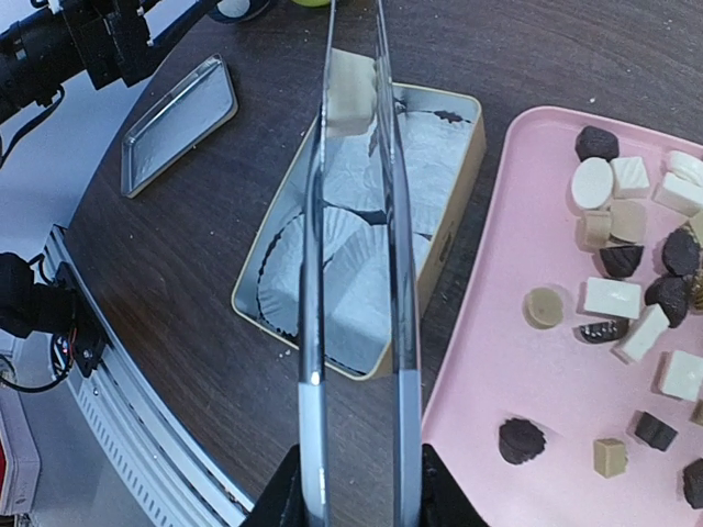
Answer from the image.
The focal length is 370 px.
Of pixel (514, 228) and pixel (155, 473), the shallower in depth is pixel (514, 228).
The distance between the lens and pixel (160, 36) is 17.8 centimetres.
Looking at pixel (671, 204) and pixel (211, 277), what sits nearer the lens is pixel (671, 204).
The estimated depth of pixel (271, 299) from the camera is 27.7 centimetres.
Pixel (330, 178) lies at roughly 29.2 centimetres from the camera.
